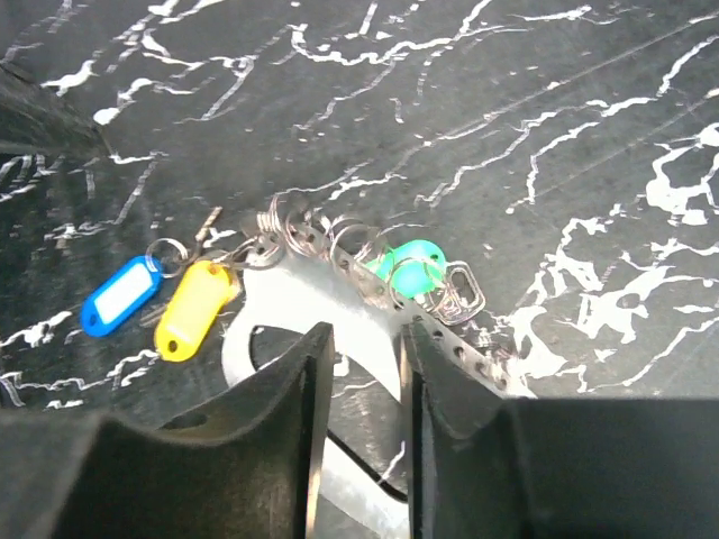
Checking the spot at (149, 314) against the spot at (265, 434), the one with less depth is the spot at (265, 434).
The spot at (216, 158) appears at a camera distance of 24.3 centimetres.
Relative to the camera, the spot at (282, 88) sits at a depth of 24.1 centimetres.
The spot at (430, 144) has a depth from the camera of 21.5 centimetres.
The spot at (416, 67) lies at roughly 22.4 centimetres from the camera.
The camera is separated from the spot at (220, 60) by 25.5 centimetres.
